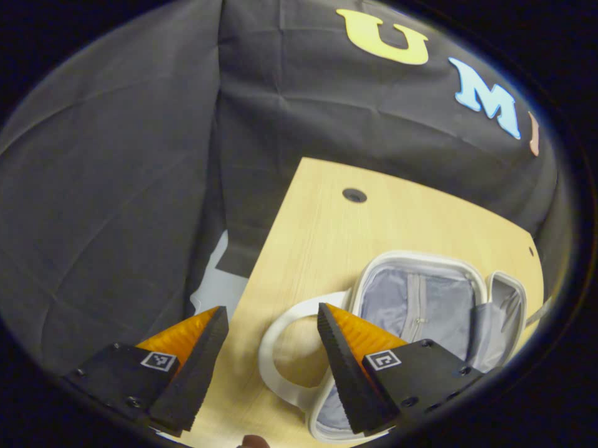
<question>What's the depth to the small white suitcase at 422,299? Report lengths in mm. Roughly is fine.</question>
<answer>232</answer>
<question>Say which is more distant from the camera: pixel 427,320 or the wooden table at 334,230.</question>
<answer>wooden table at 334,230</answer>
<question>I need to know which is nearer the camera, pixel 334,269 or pixel 365,180.</question>
<answer>pixel 334,269</answer>
<question>For this image, is pixel 431,237 less than 280 mm away from the camera? Answer yes or no.</question>
<answer>no</answer>
<question>Depth of pixel 211,193 from the viewer? Report lengths in mm. Roughly is fine.</question>
<answer>990</answer>
<question>Estimate the distance between the camera and pixel 121,126. Report lengths in mm. Roughly is fine.</question>
<answer>313</answer>
<question>Let me check the distance from pixel 431,237 to the wooden table at 334,230. Report lengths in mm. Roughly is fine.</question>
<answer>261</answer>
<question>Depth of pixel 135,226 from the viewer? Report lengths in mm. Roughly is fine.</question>
<answer>468</answer>
